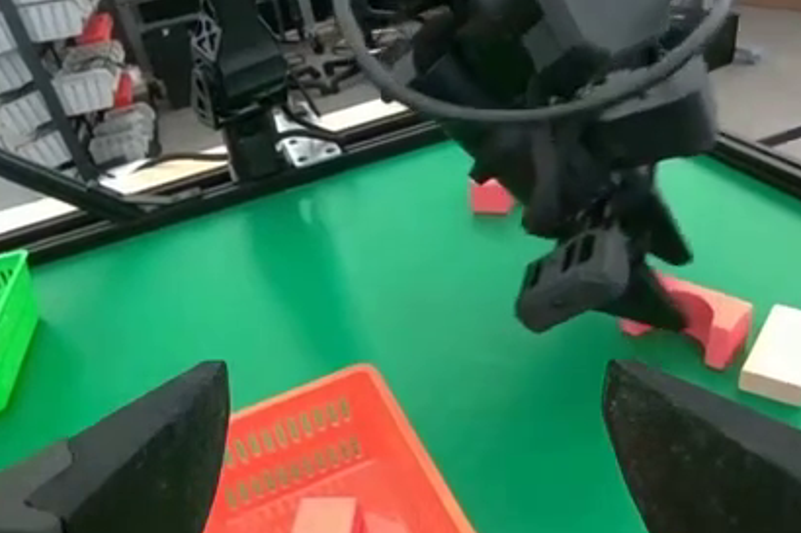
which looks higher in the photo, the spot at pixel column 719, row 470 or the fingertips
The fingertips
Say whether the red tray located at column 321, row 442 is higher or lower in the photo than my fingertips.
Lower
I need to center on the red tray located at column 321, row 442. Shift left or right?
Left
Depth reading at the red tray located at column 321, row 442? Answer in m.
0.324 m
